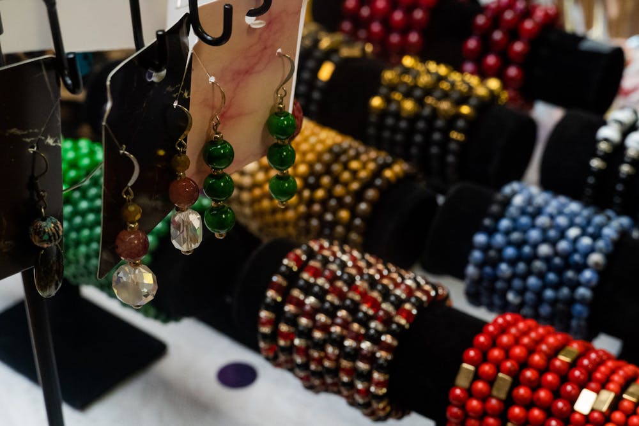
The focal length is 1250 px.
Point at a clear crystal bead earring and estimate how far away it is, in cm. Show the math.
Pixel: (132, 251)
Edge pixels: (124, 147), (136, 308)
Apparent size = sqrt((136 - 124)**2 + (308 - 147)**2) = 161 px
True size ~ 4.5 cm
Depth = focal length * true size / apparent size = 1250 * 4.5 / 161 = 34.9 cm
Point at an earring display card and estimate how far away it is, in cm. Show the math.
Pixel: (144, 136)
Edge pixels: (103, 276), (186, 15)
Apparent size = sqrt((186 - 103)**2 + (276 - 15)**2) = 274 px
True size ~ 7.4 cm
Depth = focal length * true size / apparent size = 1250 * 7.4 / 274 = 33.8 cm
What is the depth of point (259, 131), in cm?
38.1
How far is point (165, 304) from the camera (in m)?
0.477
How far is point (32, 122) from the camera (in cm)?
33.5
